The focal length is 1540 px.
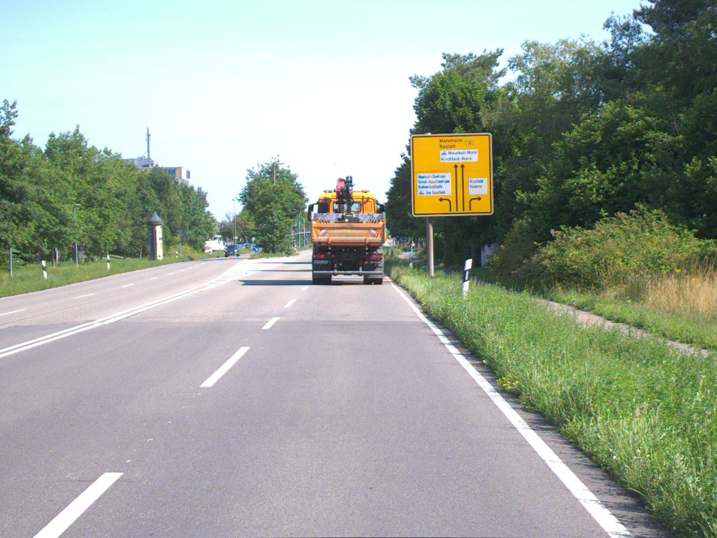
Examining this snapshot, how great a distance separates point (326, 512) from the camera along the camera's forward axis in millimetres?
8797

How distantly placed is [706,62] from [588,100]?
1886 centimetres

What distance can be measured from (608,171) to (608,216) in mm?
1418

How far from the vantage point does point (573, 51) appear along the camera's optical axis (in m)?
73.4

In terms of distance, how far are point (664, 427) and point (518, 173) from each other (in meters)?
62.3

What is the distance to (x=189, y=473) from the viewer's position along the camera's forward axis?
1016 cm

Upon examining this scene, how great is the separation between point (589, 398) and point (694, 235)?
32.4m

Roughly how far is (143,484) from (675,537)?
3566 millimetres

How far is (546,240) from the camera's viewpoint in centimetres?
5158

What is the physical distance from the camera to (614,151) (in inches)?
1993

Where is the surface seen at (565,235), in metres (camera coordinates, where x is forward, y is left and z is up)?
(50.95, -6.88, 1.11)

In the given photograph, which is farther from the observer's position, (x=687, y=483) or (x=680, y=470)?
(x=680, y=470)

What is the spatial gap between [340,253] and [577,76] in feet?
77.2

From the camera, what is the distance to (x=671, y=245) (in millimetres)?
41940

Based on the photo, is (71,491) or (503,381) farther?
(503,381)

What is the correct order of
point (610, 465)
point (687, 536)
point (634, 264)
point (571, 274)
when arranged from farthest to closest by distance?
point (571, 274) > point (634, 264) > point (610, 465) > point (687, 536)

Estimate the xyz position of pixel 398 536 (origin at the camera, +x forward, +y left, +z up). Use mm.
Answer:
(8051, -210, -1393)

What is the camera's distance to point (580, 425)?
12.0 meters

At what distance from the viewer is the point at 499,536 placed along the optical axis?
8.00 meters

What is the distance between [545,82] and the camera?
76267mm

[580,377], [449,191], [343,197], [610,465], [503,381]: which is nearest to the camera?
[610,465]

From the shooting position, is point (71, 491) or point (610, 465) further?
point (610, 465)

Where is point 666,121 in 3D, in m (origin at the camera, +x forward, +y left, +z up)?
(48.99, -9.84, 4.70)
